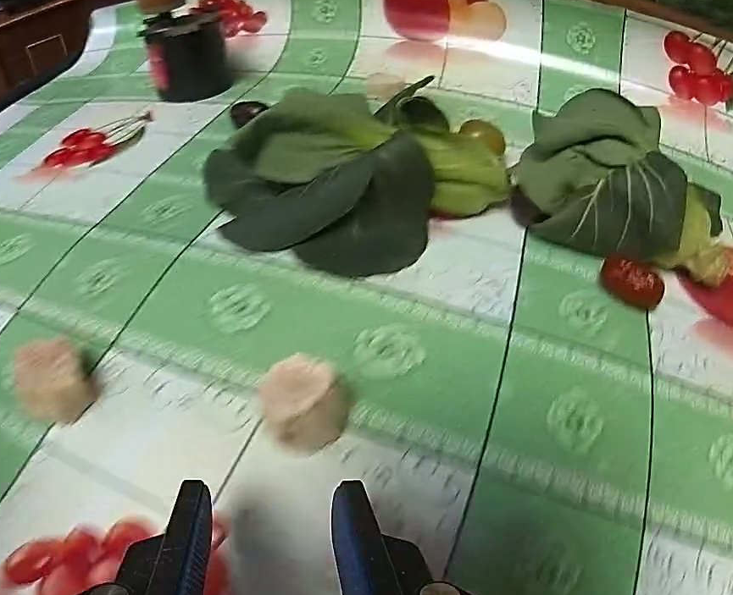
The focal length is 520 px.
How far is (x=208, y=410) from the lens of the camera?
0.158 metres

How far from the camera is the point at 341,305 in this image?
0.630 feet

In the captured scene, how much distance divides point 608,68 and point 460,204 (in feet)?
0.666

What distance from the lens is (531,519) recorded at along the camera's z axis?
5.33 inches

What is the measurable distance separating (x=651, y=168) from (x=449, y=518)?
163 millimetres

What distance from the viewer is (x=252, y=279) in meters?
0.200

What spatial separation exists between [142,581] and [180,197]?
20.7 cm

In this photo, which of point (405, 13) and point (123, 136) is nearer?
point (123, 136)

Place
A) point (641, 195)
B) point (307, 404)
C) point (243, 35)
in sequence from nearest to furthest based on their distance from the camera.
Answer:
point (307, 404) < point (641, 195) < point (243, 35)

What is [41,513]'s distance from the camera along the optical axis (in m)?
0.127

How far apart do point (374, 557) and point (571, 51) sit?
1.176ft

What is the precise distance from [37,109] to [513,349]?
414mm

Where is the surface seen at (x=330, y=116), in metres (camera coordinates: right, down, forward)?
(-0.013, -0.081, 0.222)

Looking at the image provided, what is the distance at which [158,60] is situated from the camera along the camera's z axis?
12.31 inches

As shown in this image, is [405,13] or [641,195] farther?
[405,13]

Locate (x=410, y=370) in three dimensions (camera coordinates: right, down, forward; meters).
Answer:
(0.015, 0.024, 0.171)

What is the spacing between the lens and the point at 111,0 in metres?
1.026

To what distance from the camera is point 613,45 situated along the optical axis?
0.309m

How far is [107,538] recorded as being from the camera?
0.124 metres

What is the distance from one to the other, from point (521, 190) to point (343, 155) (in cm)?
7.8

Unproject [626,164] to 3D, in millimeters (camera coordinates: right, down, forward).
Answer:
(117, -61, 207)

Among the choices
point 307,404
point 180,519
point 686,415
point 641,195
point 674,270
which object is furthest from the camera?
point 674,270

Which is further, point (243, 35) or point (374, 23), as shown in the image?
point (243, 35)
